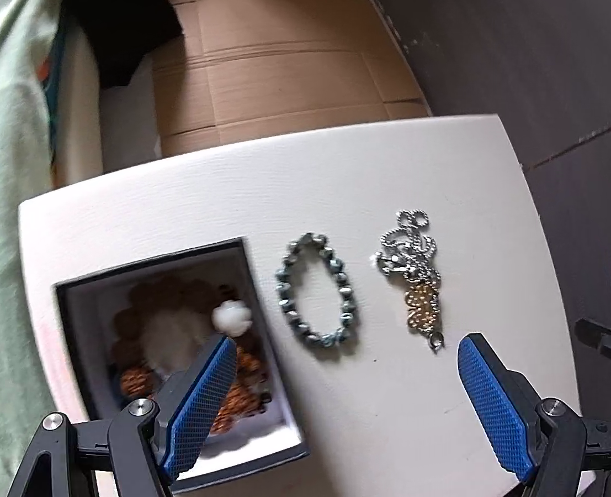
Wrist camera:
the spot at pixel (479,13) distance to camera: 56.6 cm
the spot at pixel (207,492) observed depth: 18.0 cm
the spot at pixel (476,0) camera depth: 55.3 cm
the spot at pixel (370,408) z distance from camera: 21.8 cm
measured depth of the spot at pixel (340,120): 76.4 cm
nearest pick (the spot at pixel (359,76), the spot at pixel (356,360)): the spot at pixel (356,360)
